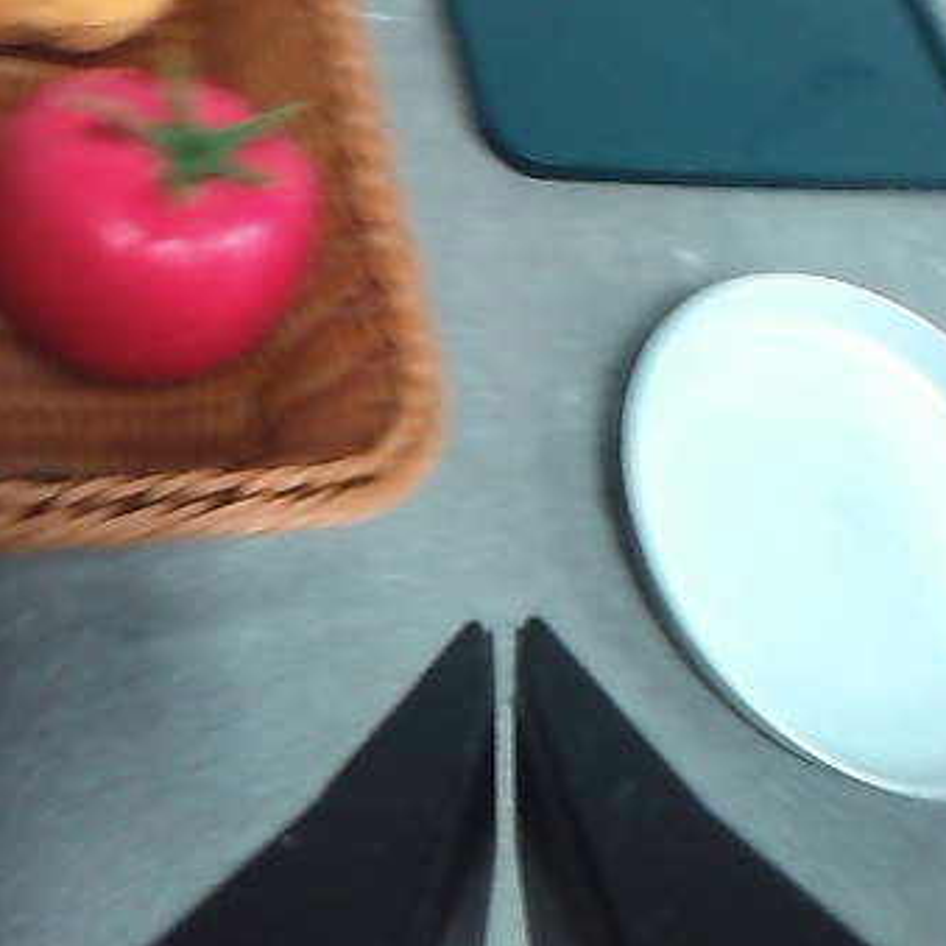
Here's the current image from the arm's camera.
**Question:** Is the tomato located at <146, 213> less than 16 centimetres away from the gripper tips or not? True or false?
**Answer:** False.

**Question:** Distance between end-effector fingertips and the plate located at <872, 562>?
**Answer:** Looks like 0.338 metres.

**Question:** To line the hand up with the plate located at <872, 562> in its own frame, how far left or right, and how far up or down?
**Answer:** Go 0.124 metres to the right and 0.148 metres down.

